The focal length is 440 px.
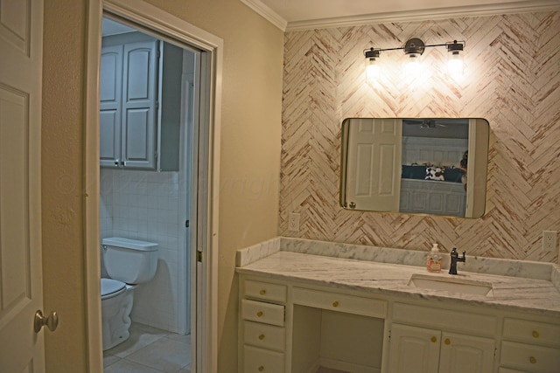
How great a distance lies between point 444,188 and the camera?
2.70 metres

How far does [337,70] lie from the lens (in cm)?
293

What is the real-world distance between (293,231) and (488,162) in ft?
4.39

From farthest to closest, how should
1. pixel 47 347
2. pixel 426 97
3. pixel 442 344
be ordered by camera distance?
pixel 426 97, pixel 442 344, pixel 47 347

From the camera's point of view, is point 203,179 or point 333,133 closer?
point 203,179

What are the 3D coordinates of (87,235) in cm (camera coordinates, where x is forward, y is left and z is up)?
(155, 69, -17)

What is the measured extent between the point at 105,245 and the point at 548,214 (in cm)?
324

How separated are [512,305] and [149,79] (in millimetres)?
2845

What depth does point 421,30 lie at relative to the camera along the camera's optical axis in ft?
8.92

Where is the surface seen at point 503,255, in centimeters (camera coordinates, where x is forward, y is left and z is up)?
(259, -133, -41)

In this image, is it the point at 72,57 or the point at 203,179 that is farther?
the point at 203,179

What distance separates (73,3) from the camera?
1467 mm

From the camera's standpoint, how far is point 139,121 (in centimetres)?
341

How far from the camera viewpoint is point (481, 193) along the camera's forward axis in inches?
103

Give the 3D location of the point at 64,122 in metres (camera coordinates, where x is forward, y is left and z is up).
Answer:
(1.46, 0.72, 0.21)

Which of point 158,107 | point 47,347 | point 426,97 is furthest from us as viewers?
point 158,107

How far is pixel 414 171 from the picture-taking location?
2.78m

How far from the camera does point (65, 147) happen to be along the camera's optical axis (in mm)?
1471

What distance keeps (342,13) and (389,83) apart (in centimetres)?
54

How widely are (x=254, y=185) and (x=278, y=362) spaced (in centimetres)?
107

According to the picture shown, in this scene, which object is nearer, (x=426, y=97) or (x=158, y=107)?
(x=426, y=97)

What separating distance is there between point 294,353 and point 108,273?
1.89 m

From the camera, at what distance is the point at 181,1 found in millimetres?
2006
